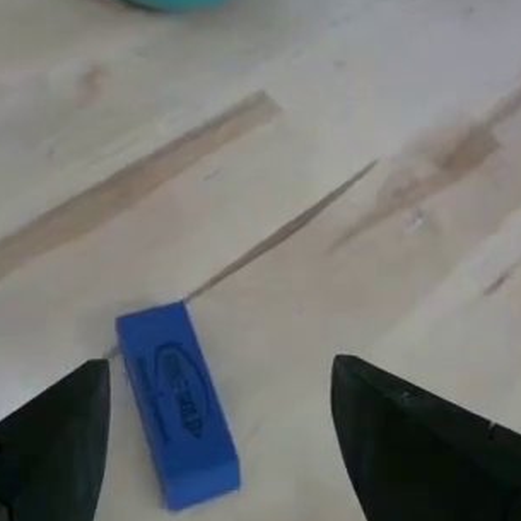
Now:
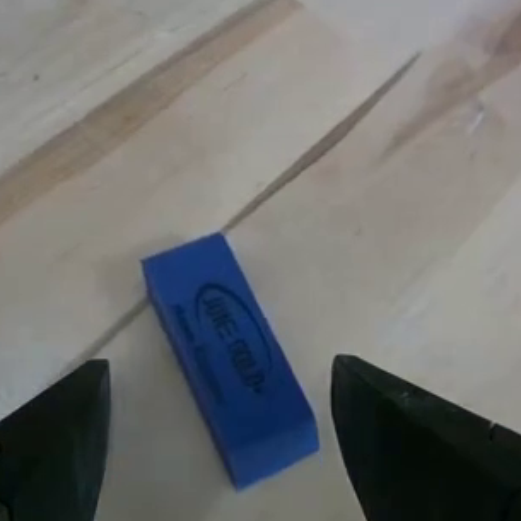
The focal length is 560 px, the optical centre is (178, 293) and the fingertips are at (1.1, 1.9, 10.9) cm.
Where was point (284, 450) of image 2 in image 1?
[212, 484]
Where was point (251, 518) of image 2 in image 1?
out of view
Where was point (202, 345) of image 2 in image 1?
[156, 393]
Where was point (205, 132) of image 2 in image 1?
[184, 213]
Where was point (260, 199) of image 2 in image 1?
[220, 276]
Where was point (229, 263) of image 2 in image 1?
[186, 328]
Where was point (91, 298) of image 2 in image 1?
[69, 344]
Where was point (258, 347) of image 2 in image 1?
[200, 399]
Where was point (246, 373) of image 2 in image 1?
[188, 419]
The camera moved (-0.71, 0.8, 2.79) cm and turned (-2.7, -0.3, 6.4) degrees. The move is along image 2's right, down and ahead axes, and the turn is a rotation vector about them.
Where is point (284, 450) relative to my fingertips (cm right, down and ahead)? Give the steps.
Same point in image 1: (212, 484)
Lens distortion: small
Corrected for the turn = (212, 484) rotated by (2.7, 0.3, -6.4) degrees = (234, 450)
Parallax in x = 234 - 284 = -50 px
Pixels from centre = 234 - 178 = 56 px
Depth = (focal length * move right - pixels from centre * move ahead) / parallax = (560 * (-0.71) - 56 * 2.79) / (-50) = (-397.6 - 156.24) / (-50) = -553.84 / (-50) = 11.1 cm
Right of the camera = (x - centre x) * depth / focal length = (284 - 178) * 11.1 / 560 = 2.1 cm
Down from the camera = (y - centre y) * depth / focal length = (450 - 293) * 11.1 / 560 = 3.1 cm
Offset = (right, down, depth) - fingertips = (2.1, 3.1, 11.1) - (1.1, 1.9, 10.9) = (1.0, 1.2, 0.2) cm
If I closed now, would that point be between the fingertips? maybe
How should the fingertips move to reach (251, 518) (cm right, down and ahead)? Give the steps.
Same point in image 1: out of view, so can't triangulate
Depth ≈ 10.8 cm
Right of the camera = (x - centre x) * depth / focal length = (251 - 178) * 10.8 / 560 = 1.4 cm
Down from the camera = (y - centre y) * depth / focal length = (518 - 293) * 10.8 / 560 = 4.3 cm
Offset = (right, down, depth) - fingertips = (1.4, 4.3, 10.8) - (1.1, 1.9, 10.9) = (0.3, 2.4, -0.1) cm
If I closed now, would that point be between the fingertips? no
